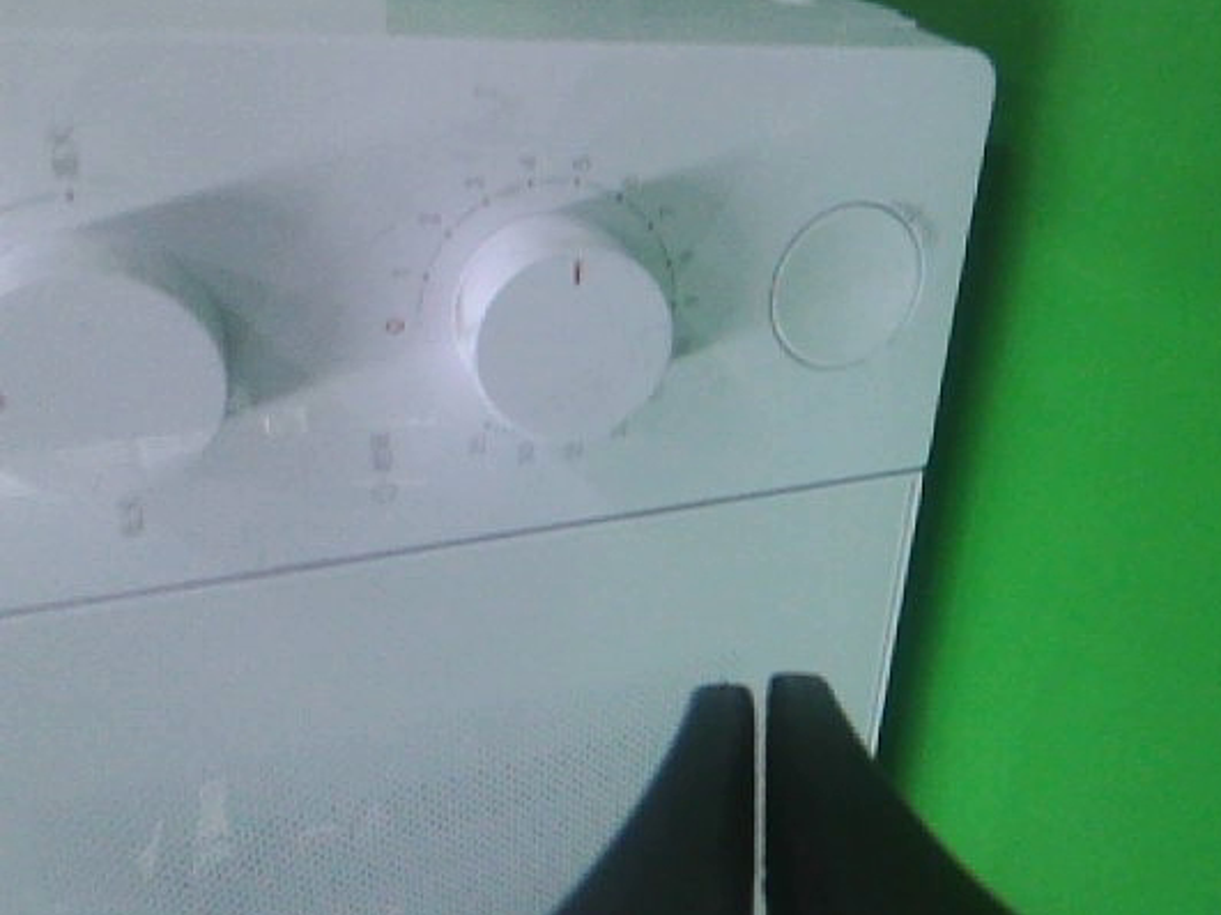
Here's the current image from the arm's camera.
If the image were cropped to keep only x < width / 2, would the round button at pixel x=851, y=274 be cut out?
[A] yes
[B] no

[A]

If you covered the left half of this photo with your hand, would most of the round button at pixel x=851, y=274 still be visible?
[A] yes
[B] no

[A]

